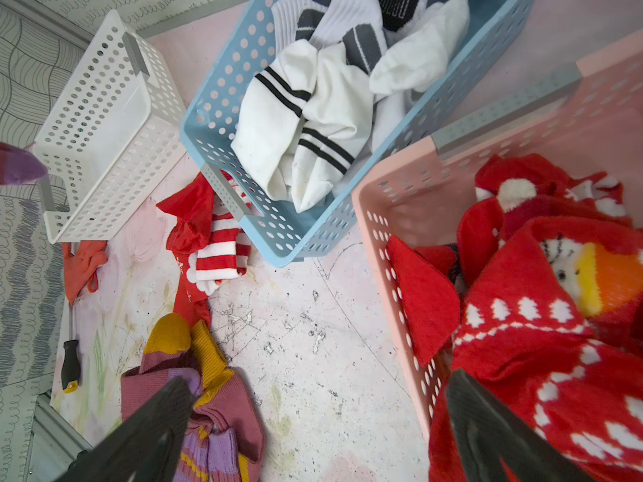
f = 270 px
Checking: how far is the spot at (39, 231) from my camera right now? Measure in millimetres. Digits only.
545
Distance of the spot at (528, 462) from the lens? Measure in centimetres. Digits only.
6.3
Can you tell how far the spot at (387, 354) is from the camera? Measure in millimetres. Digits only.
268
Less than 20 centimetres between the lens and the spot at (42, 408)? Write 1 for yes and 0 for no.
0
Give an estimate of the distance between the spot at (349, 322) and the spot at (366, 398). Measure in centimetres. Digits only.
7.0
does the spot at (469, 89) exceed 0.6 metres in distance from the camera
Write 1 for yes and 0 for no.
0
